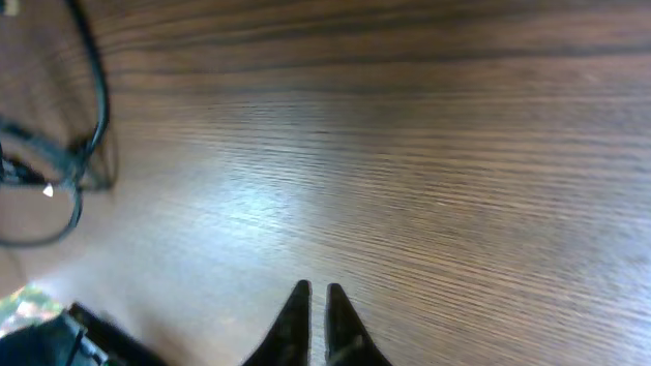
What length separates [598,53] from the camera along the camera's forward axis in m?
0.076

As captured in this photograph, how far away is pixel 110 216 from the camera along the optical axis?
0.291 metres

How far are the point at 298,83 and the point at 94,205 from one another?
272 millimetres

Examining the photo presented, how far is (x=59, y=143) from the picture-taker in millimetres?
282

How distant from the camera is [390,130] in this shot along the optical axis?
0.367ft

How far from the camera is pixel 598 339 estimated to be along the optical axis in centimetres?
10.4

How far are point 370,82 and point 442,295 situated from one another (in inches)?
3.32

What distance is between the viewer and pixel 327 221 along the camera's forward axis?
0.480ft

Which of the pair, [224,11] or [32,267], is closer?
[224,11]

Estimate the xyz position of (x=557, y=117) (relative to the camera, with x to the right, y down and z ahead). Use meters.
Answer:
(0.059, -0.017, 0.085)

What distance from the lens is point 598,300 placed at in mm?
99

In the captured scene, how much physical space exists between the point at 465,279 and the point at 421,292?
0.020 meters

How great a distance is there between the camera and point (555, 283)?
104mm

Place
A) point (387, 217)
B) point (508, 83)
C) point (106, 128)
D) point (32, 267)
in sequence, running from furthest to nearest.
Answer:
point (32, 267) → point (106, 128) → point (387, 217) → point (508, 83)

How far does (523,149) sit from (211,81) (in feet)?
0.407

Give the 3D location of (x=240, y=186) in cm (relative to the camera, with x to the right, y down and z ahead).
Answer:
(-4.3, 0.2, 16.9)

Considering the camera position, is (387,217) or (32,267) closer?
(387,217)

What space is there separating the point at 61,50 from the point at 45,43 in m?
0.022

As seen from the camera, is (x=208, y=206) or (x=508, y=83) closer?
(x=508, y=83)

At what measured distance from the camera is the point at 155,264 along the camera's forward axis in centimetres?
28.0

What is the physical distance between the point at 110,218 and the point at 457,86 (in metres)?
0.308

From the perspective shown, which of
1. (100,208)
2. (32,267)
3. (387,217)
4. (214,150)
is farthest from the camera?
(32,267)

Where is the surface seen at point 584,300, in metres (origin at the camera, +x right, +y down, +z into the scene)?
(0.078, 0.035, 0.101)
